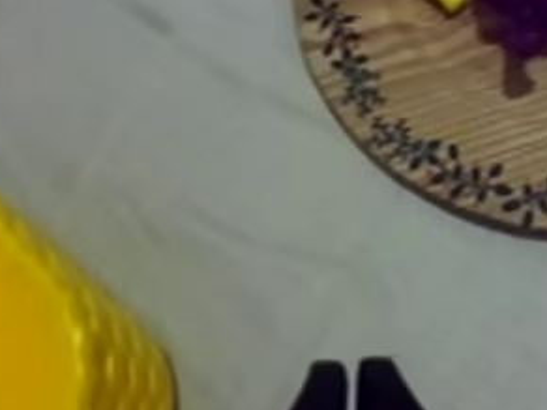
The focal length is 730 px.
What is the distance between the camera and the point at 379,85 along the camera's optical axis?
1.246ft

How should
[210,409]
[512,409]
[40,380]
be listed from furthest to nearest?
[40,380], [210,409], [512,409]

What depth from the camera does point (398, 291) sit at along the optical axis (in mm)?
364

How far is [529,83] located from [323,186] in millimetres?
123

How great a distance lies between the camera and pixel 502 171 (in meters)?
0.34

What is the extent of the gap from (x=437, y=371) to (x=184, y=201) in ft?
0.58

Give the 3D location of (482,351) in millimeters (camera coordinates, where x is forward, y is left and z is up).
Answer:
(341, -102, -72)

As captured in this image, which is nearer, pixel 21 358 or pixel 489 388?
pixel 489 388

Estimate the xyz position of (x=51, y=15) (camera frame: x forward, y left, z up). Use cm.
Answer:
(50.3, 16.4, 13.9)

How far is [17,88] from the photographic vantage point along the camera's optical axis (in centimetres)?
50.2

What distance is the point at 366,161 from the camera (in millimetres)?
384

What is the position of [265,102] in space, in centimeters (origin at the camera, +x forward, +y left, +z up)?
(41.5, 0.5, 5.9)

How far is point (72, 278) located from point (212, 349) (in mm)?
98

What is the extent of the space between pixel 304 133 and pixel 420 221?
0.08m

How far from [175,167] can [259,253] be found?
0.257ft

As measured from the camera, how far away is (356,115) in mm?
380

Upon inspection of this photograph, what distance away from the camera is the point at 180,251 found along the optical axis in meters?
0.42

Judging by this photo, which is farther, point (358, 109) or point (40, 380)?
point (40, 380)

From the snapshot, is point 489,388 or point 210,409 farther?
point 210,409

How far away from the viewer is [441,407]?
0.34 metres

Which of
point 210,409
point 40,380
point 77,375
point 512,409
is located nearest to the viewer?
point 77,375

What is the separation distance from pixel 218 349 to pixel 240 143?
118 mm

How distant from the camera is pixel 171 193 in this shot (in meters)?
0.43
